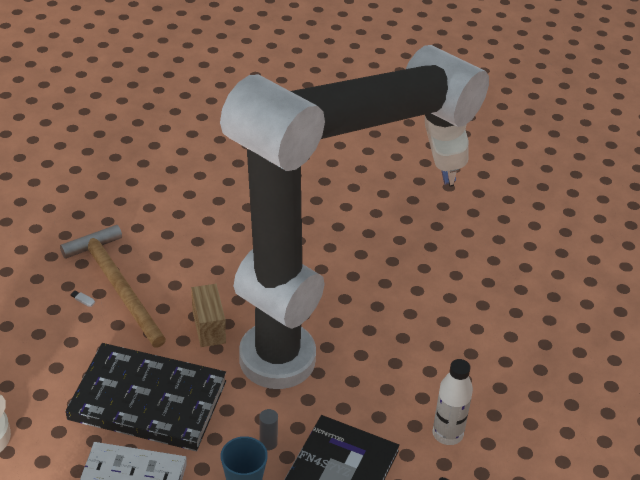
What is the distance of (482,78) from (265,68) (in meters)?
0.82

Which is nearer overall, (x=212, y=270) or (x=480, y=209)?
(x=212, y=270)

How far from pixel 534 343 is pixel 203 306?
56.8 cm

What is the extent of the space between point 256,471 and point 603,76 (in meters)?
1.34

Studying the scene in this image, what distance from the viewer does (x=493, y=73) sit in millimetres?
2581

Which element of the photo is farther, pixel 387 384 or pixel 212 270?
pixel 212 270

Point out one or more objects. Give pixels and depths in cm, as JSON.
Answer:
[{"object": "block", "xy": [208, 315], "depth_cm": 194.2}, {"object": "book", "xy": [147, 396], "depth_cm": 185.9}]

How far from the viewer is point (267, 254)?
5.676 ft

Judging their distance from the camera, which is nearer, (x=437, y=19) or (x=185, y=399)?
(x=185, y=399)

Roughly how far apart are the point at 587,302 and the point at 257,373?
615 millimetres

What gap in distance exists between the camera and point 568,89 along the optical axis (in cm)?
254.8

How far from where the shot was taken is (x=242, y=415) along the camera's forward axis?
186.9cm

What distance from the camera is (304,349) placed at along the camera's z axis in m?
1.93

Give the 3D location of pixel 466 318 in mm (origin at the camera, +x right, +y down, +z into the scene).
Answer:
(255, 137, 2042)

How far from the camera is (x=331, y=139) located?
238.9 centimetres

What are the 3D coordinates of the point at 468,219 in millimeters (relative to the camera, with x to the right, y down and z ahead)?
(282, -39, 2229)

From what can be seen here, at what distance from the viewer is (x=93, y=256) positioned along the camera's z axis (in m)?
2.10

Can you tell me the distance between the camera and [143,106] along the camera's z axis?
2444 millimetres
